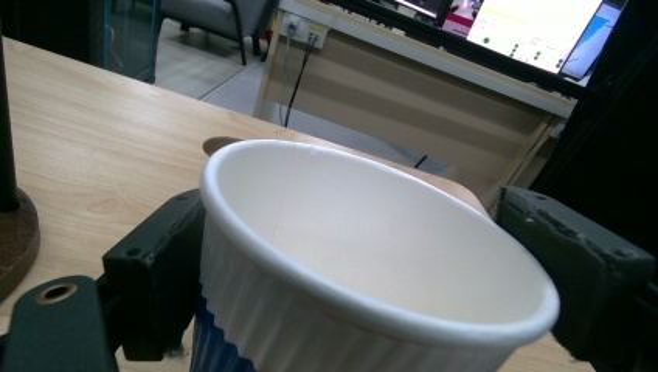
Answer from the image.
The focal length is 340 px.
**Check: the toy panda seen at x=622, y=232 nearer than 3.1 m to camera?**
This photo doesn't show any toy panda.

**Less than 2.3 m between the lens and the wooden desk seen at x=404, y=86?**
Yes.

